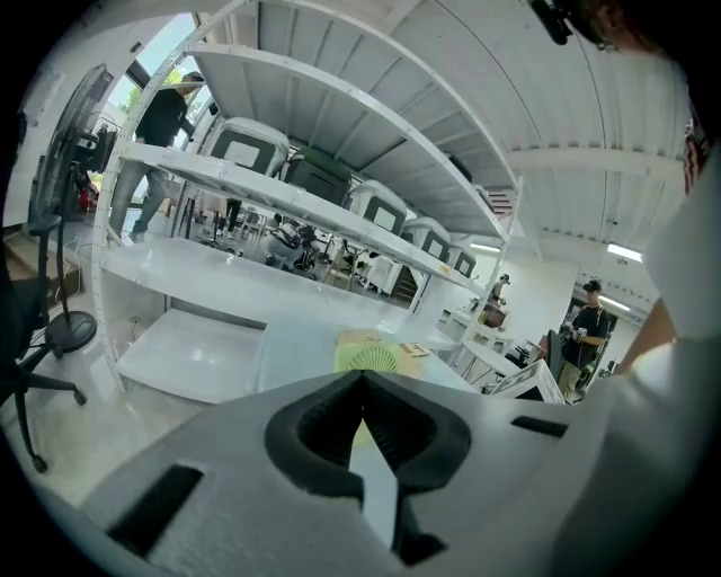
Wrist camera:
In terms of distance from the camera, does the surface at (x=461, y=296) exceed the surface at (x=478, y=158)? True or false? True.
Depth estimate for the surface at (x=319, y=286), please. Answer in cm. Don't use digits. One hundred eight centimetres.
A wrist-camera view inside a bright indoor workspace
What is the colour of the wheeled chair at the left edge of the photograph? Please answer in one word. Black
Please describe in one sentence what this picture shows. The picture shows a wide-angle view past a gripper with dark jaws towards a white shelving unit holding a row of bins, with several people standing in a bright workspace beyond.
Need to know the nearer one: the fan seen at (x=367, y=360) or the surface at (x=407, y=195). The fan seen at (x=367, y=360).
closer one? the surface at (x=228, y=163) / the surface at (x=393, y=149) The surface at (x=228, y=163).
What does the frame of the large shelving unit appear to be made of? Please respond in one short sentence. The frame appears to be made of white-painted metal.
